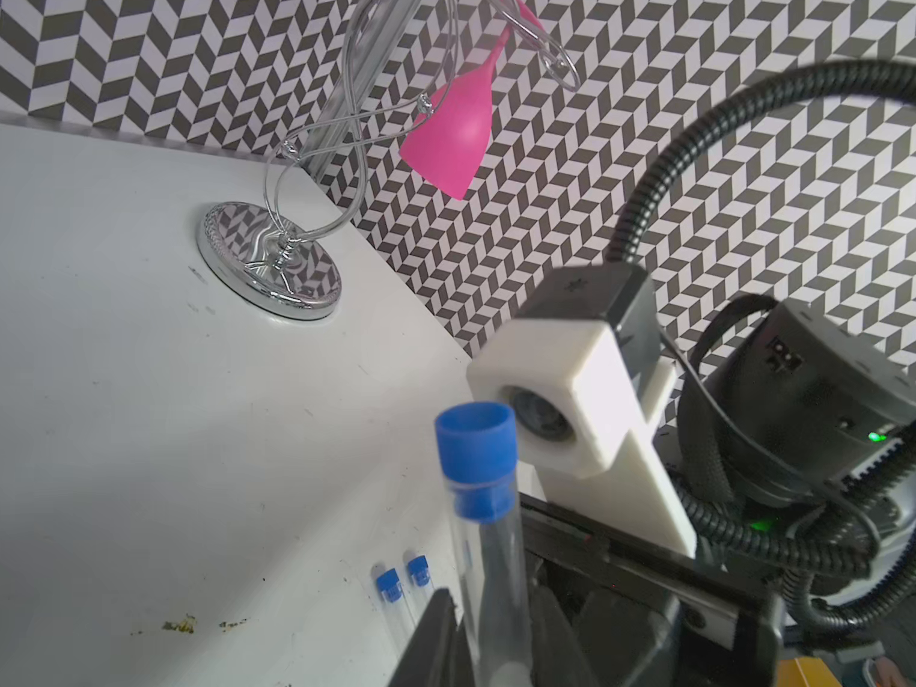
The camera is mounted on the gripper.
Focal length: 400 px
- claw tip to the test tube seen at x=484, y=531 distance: 3cm.
